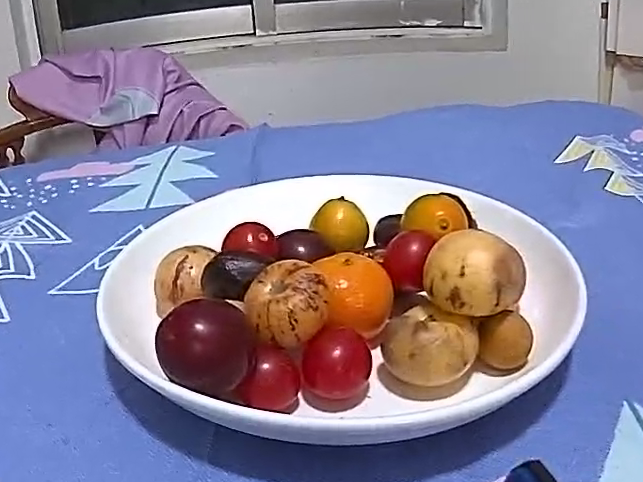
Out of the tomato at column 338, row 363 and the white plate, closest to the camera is the tomato.
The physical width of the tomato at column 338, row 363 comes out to 3.1cm.
